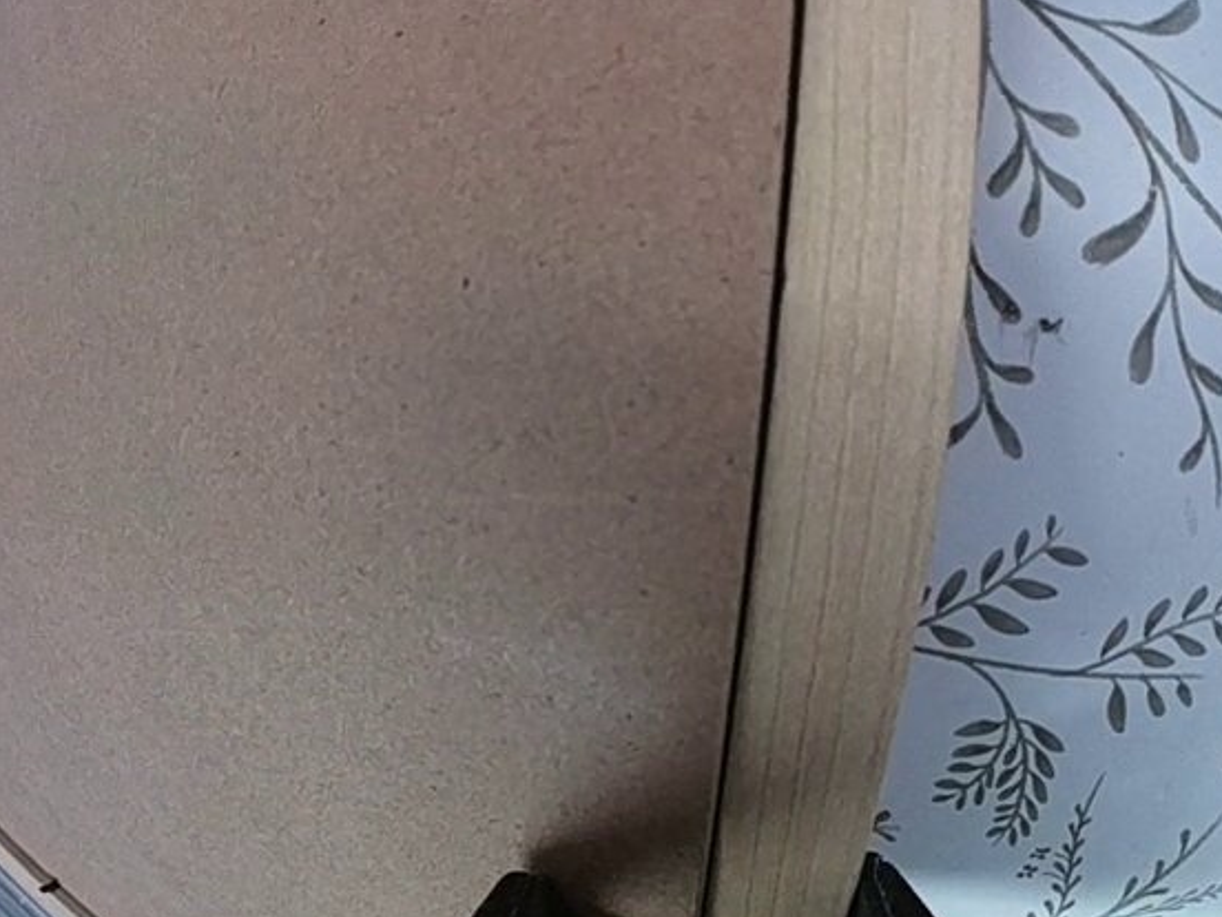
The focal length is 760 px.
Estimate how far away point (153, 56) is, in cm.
9.9
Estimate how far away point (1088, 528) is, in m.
0.090
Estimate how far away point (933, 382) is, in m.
0.075
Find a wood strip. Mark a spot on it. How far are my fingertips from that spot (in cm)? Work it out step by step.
Where the fingertips would meet: at (698, 903), depth ≈ 9.3 cm
Wood strip: at (888, 83), depth ≈ 7.0 cm
Forward = object depth − fingertip depth = 7.0 − 9.3 = -2.3 cm
Right of the fingertips ≈ 2.0 cm
Down from the fingertips ≈ -9.9 cm
Total distance = √(forward² + right² + down²) = √((-2.3)² + 2.0² + (-9.9)²) = 10.4 cm
